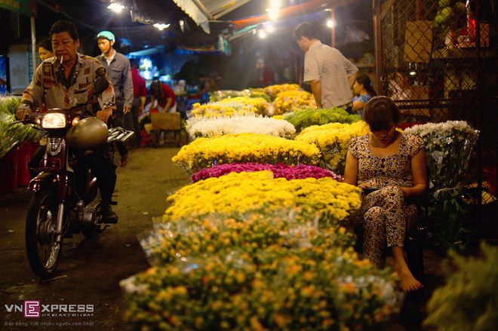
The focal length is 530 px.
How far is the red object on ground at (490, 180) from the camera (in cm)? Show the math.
Opposite edges: (494, 166), (494, 196)
Physical size ≈ 37.5 cm
Size in the image = 196 − 166 = 30 px
Distance = focal length × physical size / size in the image = 530 × 37.5 / 30 = 662.5 cm
